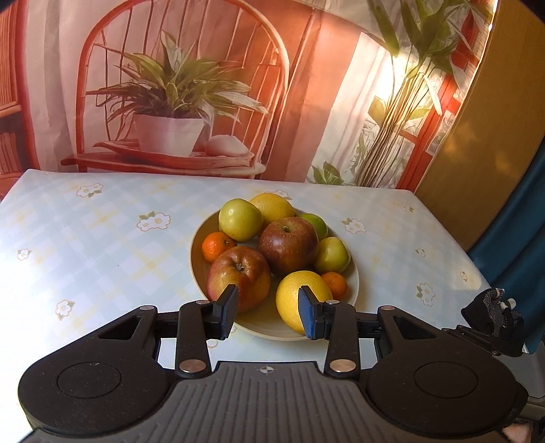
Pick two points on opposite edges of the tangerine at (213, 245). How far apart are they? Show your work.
Physical span ~ 3.3 cm
Endpoints: (202, 253), (228, 236)
Apparent span = sqrt((228 - 202)**2 + (253 - 236)**2) = 31 px
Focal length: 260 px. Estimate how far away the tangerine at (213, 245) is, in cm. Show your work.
Distance = focal length * physical span / apparent span = 260 * 3.3 / 31 = 27.7 cm
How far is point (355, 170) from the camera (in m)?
0.618
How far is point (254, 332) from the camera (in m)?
0.209
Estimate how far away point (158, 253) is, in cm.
27.7
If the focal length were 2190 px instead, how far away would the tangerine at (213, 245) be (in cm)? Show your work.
Distance = focal length * physical span / apparent span = 2190 * 3.3 / 31 = 233.1 cm
